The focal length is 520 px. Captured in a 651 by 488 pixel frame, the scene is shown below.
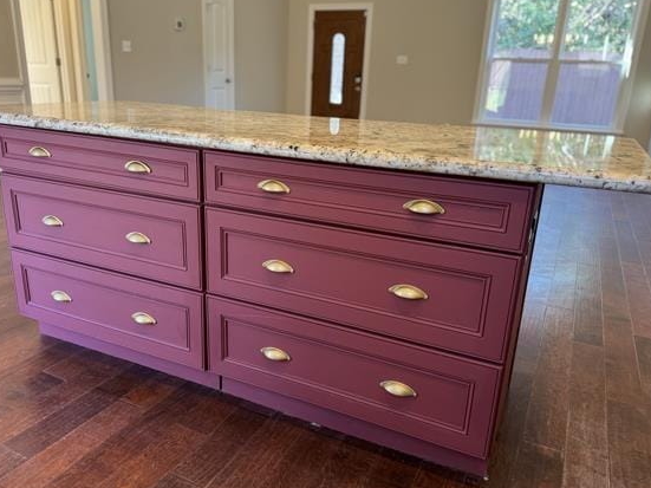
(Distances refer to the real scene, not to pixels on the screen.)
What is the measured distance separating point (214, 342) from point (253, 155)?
638mm

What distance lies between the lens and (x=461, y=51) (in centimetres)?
707

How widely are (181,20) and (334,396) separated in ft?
17.4

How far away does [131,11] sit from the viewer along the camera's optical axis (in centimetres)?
508

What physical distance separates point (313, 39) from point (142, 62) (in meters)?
3.28

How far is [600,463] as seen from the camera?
1553 millimetres

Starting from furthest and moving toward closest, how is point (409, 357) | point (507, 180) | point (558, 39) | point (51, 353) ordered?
1. point (558, 39)
2. point (51, 353)
3. point (409, 357)
4. point (507, 180)

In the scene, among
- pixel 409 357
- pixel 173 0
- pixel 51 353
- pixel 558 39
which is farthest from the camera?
pixel 558 39

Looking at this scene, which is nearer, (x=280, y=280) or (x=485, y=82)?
(x=280, y=280)

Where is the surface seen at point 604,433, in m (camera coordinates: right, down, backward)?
(0.90, 0.61, -1.70)

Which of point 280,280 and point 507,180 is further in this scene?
point 280,280

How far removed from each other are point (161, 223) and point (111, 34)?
4141 mm

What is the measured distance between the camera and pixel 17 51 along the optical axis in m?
4.56

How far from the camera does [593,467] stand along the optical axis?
1537mm

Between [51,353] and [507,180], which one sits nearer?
[507,180]

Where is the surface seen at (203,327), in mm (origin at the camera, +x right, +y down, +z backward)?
(-399, 275, -1678)

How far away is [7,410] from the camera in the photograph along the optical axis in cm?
164

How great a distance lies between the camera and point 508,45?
688 cm

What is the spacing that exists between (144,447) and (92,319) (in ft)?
1.95

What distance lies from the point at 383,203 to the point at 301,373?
0.60 m

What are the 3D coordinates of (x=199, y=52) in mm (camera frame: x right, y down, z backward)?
(-1477, -2232, -6022)

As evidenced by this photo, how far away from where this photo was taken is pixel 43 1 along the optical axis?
5587mm

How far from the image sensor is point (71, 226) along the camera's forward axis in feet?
5.92
